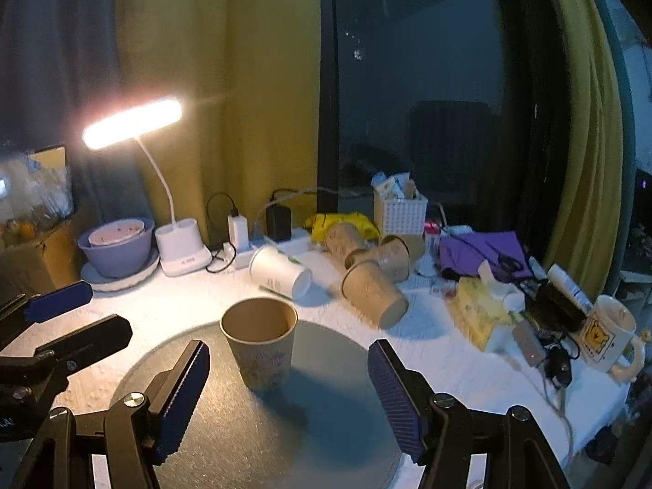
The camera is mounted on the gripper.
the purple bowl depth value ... 43.0 cm
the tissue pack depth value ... 31.5 cm
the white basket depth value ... 52.0 cm
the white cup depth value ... 42.0 cm
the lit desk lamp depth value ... 53.8 cm
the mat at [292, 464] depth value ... 20.7 cm
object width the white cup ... 5.7 cm
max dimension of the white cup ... 10.0 cm
